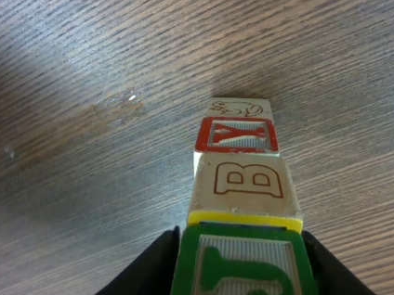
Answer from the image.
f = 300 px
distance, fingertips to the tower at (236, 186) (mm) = 22
